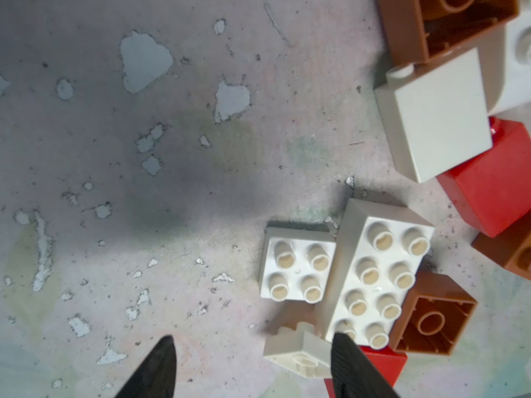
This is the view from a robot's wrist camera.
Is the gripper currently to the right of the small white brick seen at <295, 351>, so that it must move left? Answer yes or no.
No.
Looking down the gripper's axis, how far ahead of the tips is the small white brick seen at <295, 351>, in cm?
2.2 cm.
